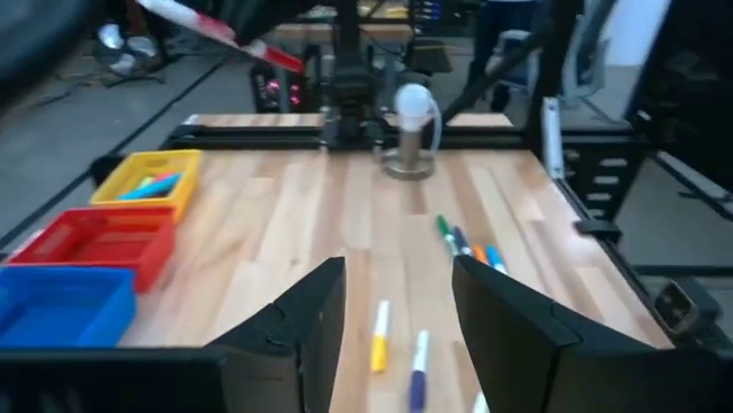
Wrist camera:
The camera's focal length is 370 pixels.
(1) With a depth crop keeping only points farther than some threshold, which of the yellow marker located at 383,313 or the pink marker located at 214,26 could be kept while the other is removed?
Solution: The yellow marker.
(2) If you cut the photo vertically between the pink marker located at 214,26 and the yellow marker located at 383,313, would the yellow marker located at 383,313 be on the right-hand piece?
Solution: Yes.
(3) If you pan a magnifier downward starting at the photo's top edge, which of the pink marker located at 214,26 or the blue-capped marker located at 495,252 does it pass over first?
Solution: The pink marker.
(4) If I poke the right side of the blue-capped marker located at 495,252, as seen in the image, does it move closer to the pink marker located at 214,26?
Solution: Yes.
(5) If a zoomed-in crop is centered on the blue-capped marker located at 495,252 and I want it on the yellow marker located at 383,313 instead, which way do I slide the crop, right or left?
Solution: Left.
